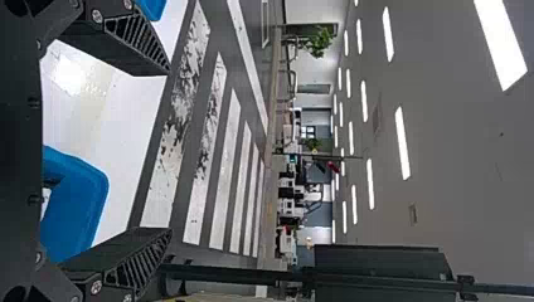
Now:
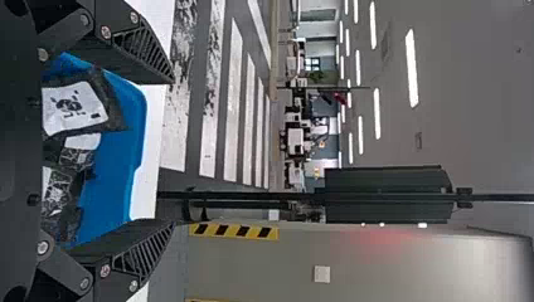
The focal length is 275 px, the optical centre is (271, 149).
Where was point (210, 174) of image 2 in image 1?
[195, 240]
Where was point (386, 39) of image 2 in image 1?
[376, 114]
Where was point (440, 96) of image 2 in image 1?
[431, 171]
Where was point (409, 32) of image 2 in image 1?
[398, 109]
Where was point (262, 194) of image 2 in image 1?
[249, 270]
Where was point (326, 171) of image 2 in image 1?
[317, 248]
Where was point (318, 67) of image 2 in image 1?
[313, 135]
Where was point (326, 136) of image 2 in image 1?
[320, 203]
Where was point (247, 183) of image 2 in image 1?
[234, 251]
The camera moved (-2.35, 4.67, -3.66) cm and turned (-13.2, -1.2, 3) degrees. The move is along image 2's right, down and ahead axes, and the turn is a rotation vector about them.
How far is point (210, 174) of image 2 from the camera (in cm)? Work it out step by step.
In image 1: (195, 240)
Lens distortion: small
Without the rotation = (195, 240) rotated by (13.2, 1.2, -3) degrees = (208, 177)
Disparity in y = 177 − 174 = 3 px, too small to triangulate
Depth by eye ≈ 296.1 cm
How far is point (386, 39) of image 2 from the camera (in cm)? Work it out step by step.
In image 1: (376, 114)
Lens distortion: small
Without the rotation = (376, 114) rotated by (13.2, 1.2, -3) degrees = (386, 40)
Disparity in y = 40 − 39 = 1 px, too small to triangulate
Depth by eye ≈ 621.1 cm
